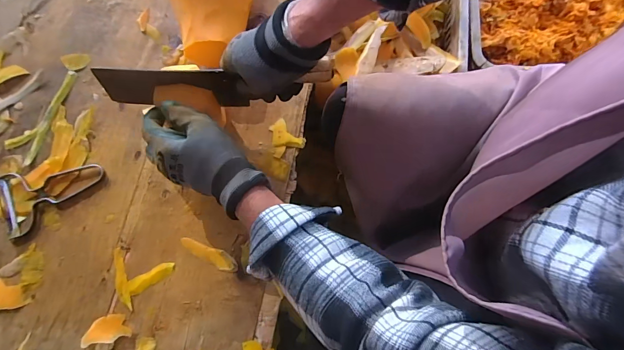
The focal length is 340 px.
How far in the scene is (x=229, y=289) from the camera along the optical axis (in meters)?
0.42

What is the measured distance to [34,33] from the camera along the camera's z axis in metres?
0.53

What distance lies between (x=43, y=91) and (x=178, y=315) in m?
0.40

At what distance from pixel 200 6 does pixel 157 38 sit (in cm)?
13.9

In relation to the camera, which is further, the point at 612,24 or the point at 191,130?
the point at 612,24

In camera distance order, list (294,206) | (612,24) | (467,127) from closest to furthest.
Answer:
1. (294,206)
2. (467,127)
3. (612,24)

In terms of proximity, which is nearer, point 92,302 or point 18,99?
point 92,302

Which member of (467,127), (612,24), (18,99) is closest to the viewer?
(467,127)

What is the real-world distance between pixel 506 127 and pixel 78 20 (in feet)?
2.08

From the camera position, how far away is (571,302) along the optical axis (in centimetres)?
15.2

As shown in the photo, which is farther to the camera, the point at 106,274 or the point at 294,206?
the point at 106,274

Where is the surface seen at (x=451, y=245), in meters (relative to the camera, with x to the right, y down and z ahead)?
(0.077, 0.039, 0.190)

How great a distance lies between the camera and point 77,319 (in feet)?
1.35

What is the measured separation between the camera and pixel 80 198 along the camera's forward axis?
1.496ft

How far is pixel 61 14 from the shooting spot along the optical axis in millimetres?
540

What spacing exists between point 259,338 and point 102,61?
47.9 cm

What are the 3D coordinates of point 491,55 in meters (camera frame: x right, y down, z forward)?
(0.344, -0.230, 0.663)

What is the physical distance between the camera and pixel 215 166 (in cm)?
33.2

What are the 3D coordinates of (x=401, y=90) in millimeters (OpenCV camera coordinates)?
(102, -96, 389)

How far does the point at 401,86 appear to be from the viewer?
1.295 ft

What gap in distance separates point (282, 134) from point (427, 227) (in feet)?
0.78

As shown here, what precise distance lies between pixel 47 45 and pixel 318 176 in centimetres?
52.5

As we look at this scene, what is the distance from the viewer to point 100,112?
49.0cm
